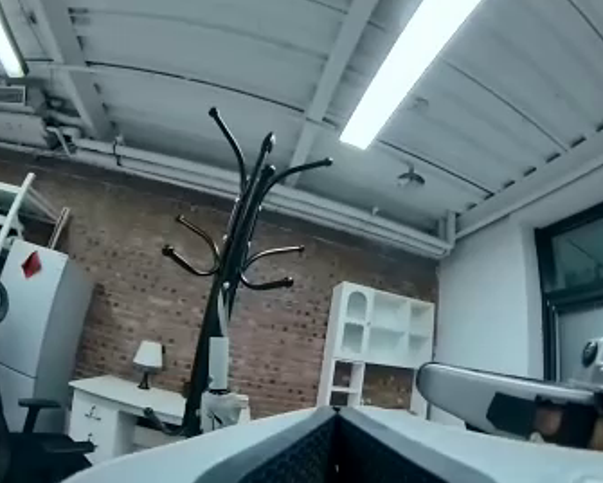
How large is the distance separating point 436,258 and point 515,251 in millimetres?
1051

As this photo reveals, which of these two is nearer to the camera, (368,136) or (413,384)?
(368,136)

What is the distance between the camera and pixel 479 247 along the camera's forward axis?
7.773 feet

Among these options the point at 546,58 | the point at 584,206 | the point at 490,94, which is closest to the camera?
the point at 546,58

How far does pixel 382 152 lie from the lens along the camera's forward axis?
2.170 metres

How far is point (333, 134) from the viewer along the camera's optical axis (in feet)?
6.936

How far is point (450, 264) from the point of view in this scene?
107.07 inches

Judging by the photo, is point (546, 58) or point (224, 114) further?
point (224, 114)

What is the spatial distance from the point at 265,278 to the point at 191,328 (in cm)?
77.3

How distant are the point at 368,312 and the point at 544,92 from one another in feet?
6.882

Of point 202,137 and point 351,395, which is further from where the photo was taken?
point 202,137

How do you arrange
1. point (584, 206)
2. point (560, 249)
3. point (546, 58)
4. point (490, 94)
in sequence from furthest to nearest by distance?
point (560, 249)
point (584, 206)
point (490, 94)
point (546, 58)

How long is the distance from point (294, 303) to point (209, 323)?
1958 millimetres

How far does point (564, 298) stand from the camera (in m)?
1.569

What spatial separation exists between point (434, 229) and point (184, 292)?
8.886ft

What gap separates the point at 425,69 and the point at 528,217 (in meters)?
1.725

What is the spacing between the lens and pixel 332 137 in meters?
2.158

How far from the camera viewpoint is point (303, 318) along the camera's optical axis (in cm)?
238.7

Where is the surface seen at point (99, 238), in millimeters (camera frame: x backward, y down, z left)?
(-2259, -64, 1850)

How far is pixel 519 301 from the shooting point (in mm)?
1759

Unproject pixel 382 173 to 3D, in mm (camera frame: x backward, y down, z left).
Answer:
(-2412, -632, -730)

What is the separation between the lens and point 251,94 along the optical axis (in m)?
1.916

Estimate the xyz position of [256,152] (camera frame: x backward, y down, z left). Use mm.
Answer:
(-2495, -823, 419)
